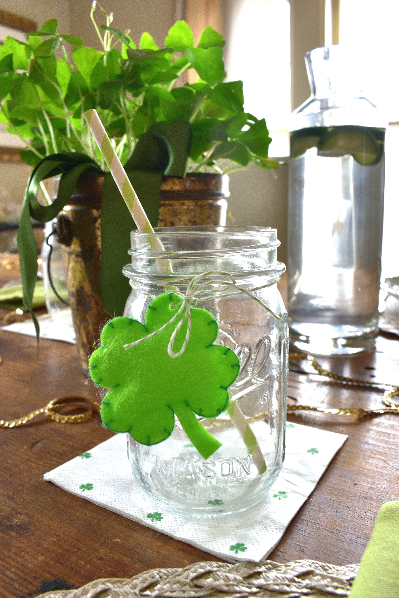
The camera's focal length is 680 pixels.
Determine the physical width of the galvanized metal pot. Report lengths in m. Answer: 0.130
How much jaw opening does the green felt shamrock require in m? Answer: 0.076
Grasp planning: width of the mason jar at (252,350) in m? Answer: 0.068
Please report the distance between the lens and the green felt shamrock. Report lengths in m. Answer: 0.313
